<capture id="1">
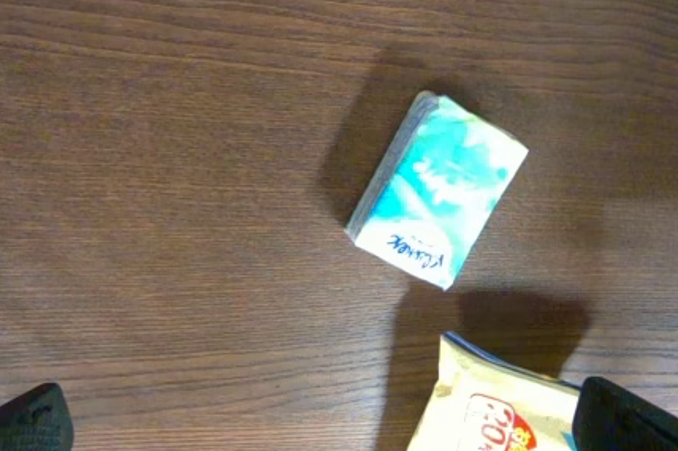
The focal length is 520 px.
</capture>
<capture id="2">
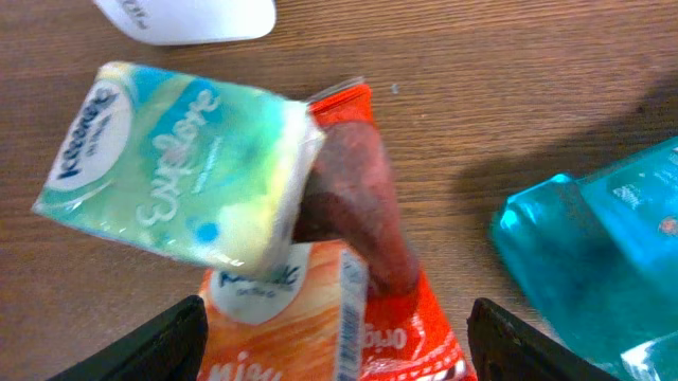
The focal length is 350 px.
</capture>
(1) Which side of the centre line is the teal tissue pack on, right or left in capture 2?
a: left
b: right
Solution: a
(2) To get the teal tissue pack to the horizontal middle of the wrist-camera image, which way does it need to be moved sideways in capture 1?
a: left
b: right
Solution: a
